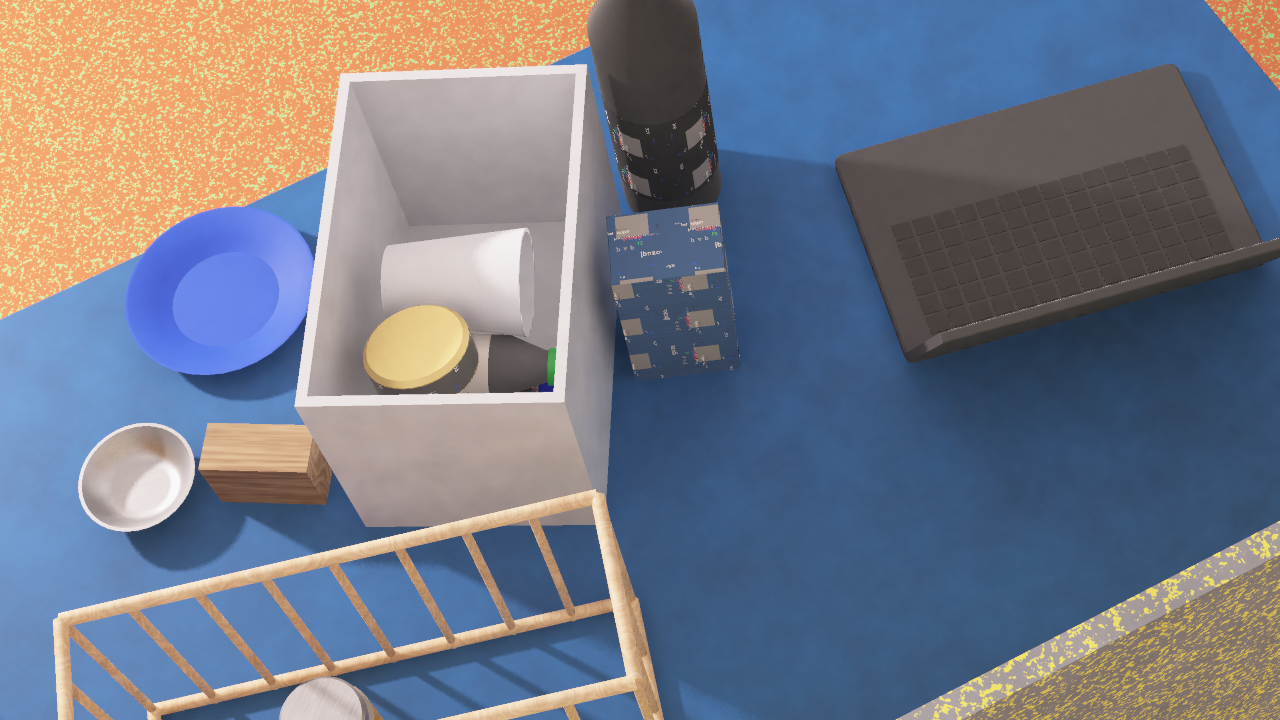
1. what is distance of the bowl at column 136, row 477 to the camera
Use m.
Around 1.69 m
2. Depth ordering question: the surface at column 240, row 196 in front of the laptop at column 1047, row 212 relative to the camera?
No
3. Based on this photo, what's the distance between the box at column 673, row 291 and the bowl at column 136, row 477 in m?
Around 0.50 m
